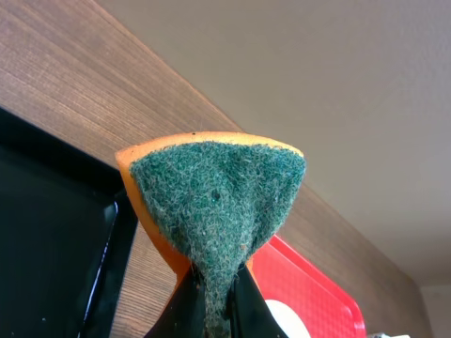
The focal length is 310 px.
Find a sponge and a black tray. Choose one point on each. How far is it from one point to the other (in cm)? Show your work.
Sponge: pixel (217, 187), depth ≈ 8.2 cm
Black tray: pixel (27, 222), depth ≈ 25.7 cm
Gap across the image ≈ 16.7 cm
Depth gap = 25.7 − 8.2 = 17.5 cm
Total distance = √(gap across the image² + depth gap²) = √(16.7² + 17.5²) = 24.2 cm
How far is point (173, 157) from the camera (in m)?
0.08
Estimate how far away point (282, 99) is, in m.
0.52
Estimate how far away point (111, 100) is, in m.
0.37
